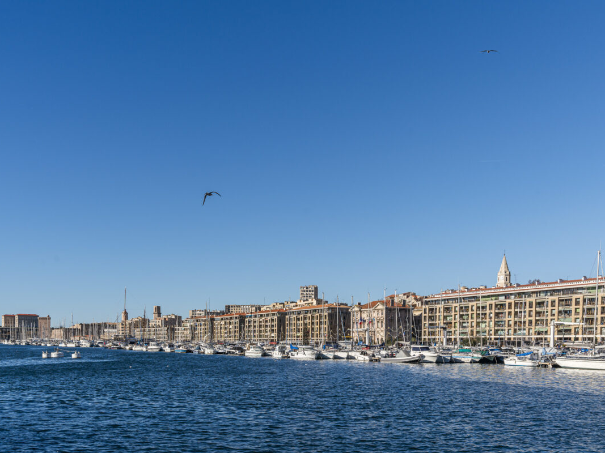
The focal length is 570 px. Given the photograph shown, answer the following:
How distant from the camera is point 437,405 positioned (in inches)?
2519

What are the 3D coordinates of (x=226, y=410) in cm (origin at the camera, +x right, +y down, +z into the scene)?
(-806, 1953, 6003)

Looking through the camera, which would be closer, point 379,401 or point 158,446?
point 158,446

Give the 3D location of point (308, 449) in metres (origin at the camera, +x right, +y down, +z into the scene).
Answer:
(0.41, 16.43, 41.63)

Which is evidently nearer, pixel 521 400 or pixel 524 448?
pixel 524 448

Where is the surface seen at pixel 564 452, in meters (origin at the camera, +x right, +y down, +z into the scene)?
(19.09, 16.53, 41.56)

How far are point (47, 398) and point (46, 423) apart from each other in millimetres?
20039

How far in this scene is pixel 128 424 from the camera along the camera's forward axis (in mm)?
51128

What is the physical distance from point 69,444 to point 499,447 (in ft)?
107

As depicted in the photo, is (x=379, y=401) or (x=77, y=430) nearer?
(x=77, y=430)

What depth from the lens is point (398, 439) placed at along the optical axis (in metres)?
45.5

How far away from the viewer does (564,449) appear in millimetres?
42474

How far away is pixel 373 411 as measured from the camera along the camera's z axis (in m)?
59.6

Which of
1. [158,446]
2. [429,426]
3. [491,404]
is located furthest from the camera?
[491,404]

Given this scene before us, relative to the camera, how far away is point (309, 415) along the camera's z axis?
186ft

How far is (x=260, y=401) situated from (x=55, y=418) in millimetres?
22858

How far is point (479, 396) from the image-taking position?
238ft

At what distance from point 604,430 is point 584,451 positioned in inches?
366

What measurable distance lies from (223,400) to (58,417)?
19681 millimetres

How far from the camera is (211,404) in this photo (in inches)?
2559

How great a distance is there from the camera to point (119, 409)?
6037 cm

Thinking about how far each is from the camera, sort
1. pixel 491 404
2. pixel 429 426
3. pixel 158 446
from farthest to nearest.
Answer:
pixel 491 404
pixel 429 426
pixel 158 446

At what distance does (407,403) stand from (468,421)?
12340mm
